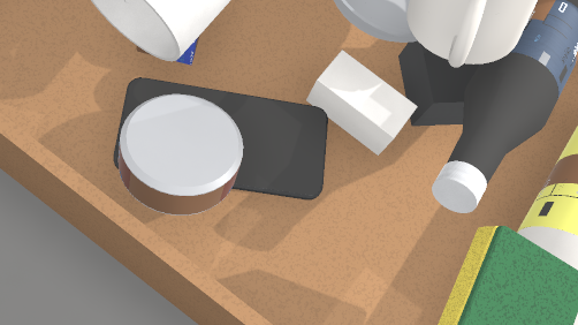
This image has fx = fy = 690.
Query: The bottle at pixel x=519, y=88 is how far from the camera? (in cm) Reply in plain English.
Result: Estimated at 46.7 cm.
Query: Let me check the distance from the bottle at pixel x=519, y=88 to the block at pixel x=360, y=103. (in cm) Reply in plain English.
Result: I get 11.5 cm.
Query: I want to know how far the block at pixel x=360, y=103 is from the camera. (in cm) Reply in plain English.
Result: The block at pixel x=360, y=103 sits about 52.1 cm away.
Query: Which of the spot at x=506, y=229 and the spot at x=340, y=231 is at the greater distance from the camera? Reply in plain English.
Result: The spot at x=340, y=231, by depth.
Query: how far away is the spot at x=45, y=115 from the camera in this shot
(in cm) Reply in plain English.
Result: Estimated at 51.1 cm.
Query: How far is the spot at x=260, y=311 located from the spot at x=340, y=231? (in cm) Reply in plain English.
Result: Close to 8.6 cm.
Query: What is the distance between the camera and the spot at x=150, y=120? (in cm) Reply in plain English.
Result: It's about 47.3 cm away.
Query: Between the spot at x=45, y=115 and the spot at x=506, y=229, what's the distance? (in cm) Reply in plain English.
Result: About 33.4 cm, straight-line.
